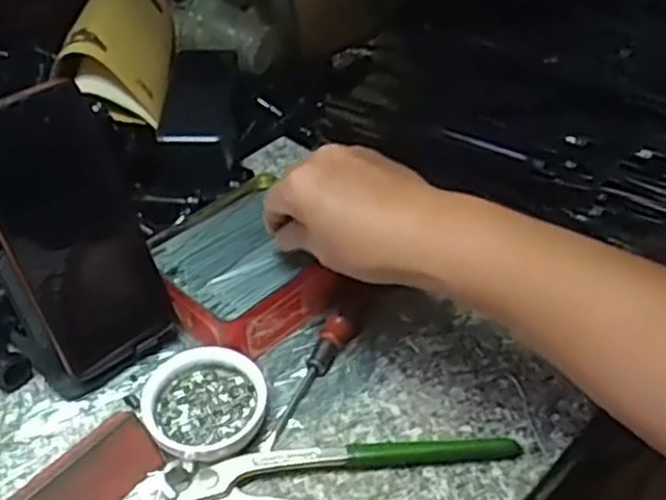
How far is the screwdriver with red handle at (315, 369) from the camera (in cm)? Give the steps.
Endpoints: (341, 312), (270, 450)
True size ~ 9.7 cm
Size in pixels = sqrt((341 - 270)**2 + (450 - 312)**2) = 155 px
Focal length ~ 750 px
Depth = focal length * true size / size in pixels = 750 * 9.7 / 155 = 46.9 cm
